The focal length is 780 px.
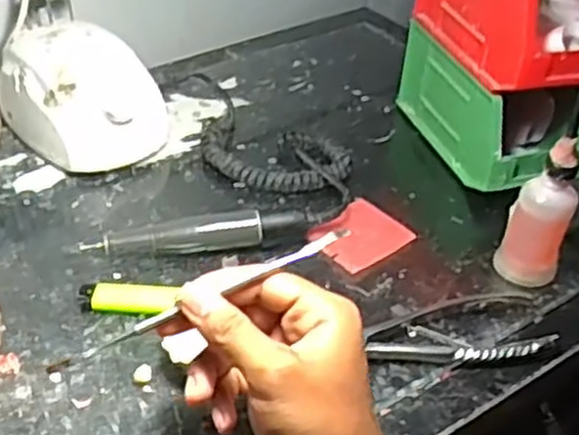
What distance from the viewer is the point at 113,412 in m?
0.45

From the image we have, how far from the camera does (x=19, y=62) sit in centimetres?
64.1

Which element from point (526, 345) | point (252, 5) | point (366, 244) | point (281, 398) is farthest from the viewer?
point (252, 5)

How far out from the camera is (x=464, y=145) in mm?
645

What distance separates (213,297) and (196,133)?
31.9 centimetres

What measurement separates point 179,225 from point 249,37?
367 millimetres

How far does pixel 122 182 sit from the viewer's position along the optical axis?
24.95 inches

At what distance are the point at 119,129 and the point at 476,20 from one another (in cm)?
29.0

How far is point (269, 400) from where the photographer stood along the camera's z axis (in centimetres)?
36.0

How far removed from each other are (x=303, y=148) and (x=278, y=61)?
0.544 ft

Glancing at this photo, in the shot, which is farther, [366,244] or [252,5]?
[252,5]

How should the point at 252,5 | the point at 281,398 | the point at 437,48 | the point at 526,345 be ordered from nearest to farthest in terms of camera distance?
the point at 281,398, the point at 526,345, the point at 437,48, the point at 252,5

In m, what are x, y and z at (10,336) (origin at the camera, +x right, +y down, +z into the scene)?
(-0.181, 0.077, 0.491)

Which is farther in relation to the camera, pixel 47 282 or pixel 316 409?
pixel 47 282

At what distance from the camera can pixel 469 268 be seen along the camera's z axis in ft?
1.87

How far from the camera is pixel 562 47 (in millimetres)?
573

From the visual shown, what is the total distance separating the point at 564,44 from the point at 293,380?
364mm

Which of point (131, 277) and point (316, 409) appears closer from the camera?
point (316, 409)

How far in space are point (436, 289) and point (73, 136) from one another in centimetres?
30.4

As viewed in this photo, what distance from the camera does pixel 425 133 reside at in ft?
2.32

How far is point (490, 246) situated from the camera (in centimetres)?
58.9

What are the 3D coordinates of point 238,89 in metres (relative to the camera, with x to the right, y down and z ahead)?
(-0.049, -0.121, 0.753)

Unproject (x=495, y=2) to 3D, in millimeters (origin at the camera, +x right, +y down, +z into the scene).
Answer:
(149, -154, 585)
